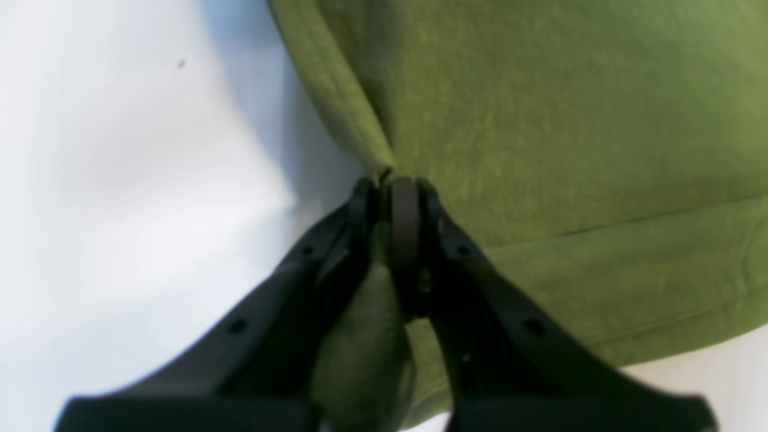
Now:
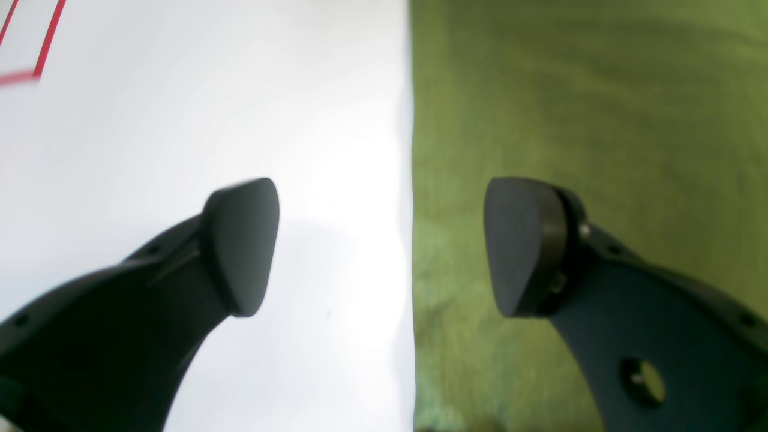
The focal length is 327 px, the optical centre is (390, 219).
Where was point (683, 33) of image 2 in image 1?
out of view
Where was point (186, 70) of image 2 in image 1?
out of view
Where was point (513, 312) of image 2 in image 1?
on the gripper
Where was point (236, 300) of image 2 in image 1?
on the gripper
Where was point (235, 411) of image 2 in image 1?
out of view
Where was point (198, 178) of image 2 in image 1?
out of view
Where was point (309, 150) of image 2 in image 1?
out of view
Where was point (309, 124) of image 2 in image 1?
out of view
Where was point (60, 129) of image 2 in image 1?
out of view
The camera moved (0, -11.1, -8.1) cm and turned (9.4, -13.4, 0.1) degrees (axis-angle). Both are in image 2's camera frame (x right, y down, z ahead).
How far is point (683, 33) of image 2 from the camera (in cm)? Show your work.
In image 1: out of view, so can't triangulate
Estimated depth ≈ 19.8 cm
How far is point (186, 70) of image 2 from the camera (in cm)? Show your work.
In image 1: out of view, so can't triangulate
Estimated depth ≈ 22.6 cm
